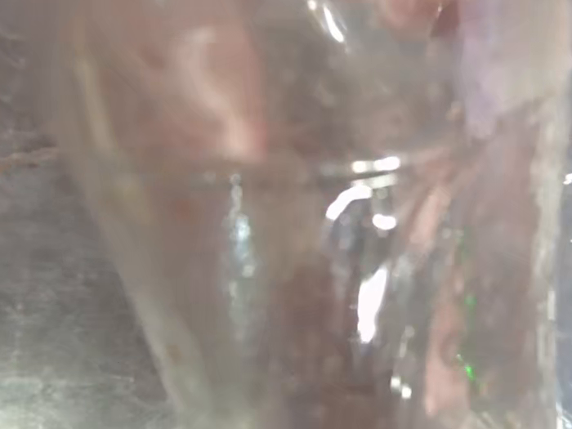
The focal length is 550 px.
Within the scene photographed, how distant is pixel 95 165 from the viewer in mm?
139

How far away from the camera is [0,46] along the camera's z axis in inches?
5.38

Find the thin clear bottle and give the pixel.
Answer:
(319, 171)

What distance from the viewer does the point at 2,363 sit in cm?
14.2

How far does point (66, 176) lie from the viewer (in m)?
0.14
